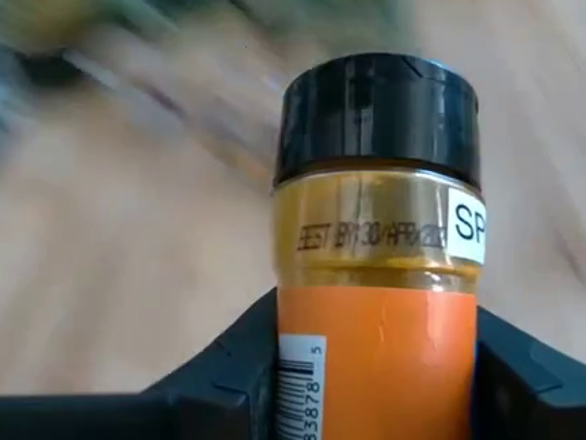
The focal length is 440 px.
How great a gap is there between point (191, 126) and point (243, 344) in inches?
10.74

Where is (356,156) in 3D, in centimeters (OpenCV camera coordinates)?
(1.1, -1.0, 7.3)

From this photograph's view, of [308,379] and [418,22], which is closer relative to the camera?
[308,379]

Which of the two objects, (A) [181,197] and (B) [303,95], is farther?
(A) [181,197]

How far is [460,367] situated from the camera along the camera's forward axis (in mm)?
67

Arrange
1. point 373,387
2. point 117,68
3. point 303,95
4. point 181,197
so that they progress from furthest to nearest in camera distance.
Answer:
point 117,68 > point 181,197 > point 303,95 > point 373,387

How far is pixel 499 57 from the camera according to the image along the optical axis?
26.6 cm

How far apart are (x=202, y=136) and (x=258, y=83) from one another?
0.201ft

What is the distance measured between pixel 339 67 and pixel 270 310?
0.159ft

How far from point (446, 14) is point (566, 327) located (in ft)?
0.807

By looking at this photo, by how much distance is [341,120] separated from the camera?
76 mm

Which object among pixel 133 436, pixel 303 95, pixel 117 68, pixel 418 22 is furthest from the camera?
pixel 117 68

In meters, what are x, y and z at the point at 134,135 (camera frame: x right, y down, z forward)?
(-0.120, -0.064, 0.343)

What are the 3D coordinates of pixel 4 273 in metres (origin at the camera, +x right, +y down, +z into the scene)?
(-0.183, 0.034, 0.288)

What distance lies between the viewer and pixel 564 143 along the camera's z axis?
210 mm

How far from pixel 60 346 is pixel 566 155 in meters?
0.273

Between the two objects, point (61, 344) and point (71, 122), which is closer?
point (61, 344)

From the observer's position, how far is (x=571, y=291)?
165 millimetres

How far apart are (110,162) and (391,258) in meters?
0.305

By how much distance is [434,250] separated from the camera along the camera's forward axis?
6.8cm

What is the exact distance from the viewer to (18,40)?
0.378 meters

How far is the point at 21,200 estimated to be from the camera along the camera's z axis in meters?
0.336

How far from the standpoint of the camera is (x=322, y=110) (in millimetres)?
79
